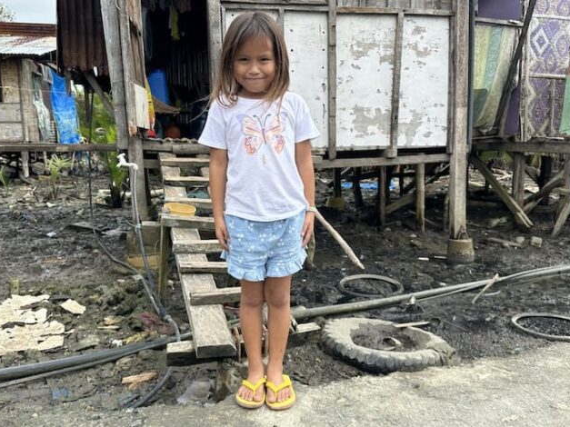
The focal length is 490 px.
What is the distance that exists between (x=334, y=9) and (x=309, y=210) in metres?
4.12

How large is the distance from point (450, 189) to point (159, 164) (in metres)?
3.84

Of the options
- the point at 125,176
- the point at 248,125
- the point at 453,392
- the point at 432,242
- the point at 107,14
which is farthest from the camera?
the point at 125,176

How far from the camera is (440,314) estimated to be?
4.87 metres

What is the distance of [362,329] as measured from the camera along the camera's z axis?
378cm

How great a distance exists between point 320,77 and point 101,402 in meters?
4.28

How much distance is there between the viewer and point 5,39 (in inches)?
608

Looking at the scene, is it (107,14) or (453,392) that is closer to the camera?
(453,392)

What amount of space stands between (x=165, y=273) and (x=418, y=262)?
367 cm

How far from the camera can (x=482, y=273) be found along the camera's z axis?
20.8 ft

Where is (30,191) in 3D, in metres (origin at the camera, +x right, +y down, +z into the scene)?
(-6.68, -0.59, 12.86)

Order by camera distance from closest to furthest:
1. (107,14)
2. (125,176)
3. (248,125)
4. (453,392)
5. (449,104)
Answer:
(248,125) < (453,392) < (107,14) < (449,104) < (125,176)

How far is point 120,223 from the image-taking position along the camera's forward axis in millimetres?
8770

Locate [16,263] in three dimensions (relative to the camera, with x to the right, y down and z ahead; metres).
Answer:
(-3.43, 0.64, 6.26)

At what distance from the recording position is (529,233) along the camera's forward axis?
27.1 ft

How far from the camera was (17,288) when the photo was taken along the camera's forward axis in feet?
16.9

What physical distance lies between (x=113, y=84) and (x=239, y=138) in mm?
3663

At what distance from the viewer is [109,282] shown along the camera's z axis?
5.48 metres

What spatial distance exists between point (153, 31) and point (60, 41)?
257 cm

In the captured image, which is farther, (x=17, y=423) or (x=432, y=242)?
(x=432, y=242)

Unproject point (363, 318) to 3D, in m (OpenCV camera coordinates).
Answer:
(0.67, 0.90, 4.20)

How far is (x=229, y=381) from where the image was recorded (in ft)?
8.76
